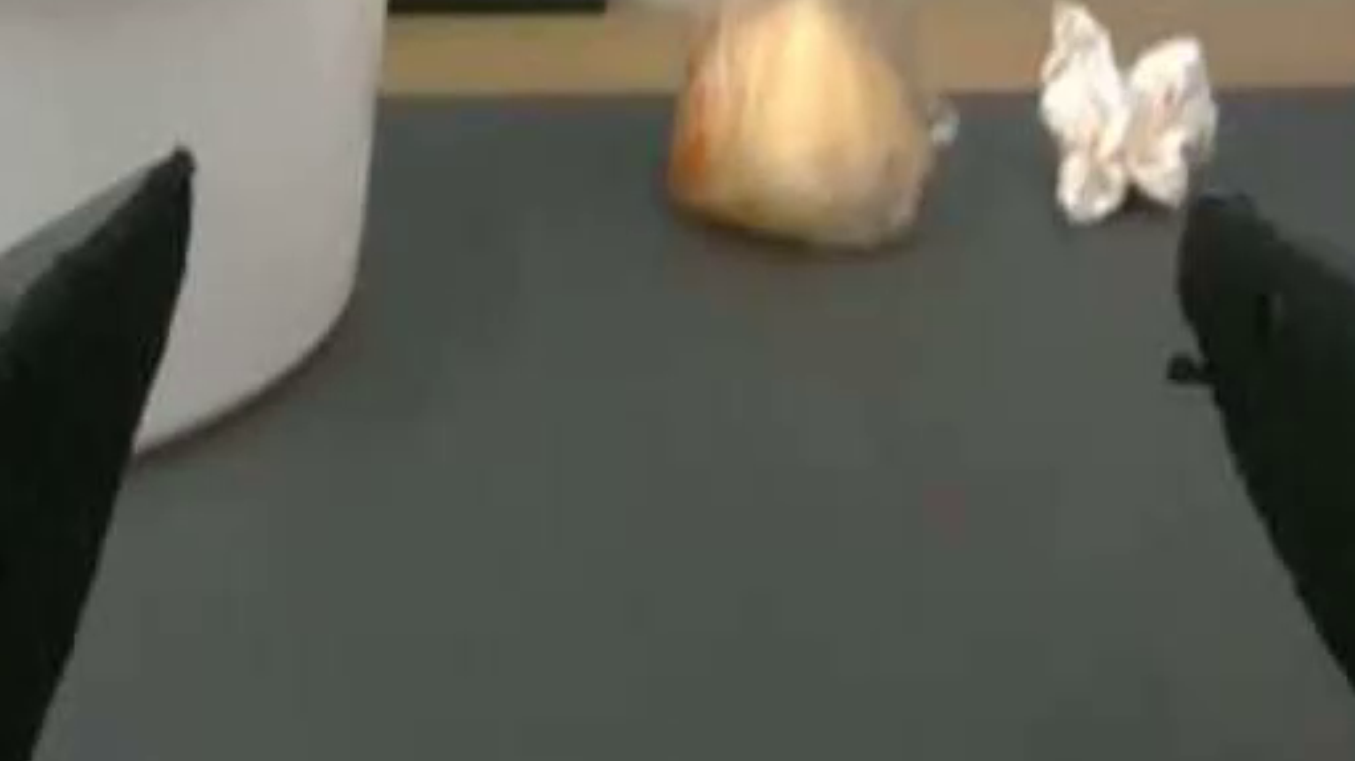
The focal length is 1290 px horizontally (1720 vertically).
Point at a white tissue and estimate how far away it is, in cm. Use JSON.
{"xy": [1136, 128], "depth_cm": 42.8}
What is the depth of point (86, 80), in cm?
23.9
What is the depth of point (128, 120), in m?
0.25
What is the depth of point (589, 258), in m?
0.38
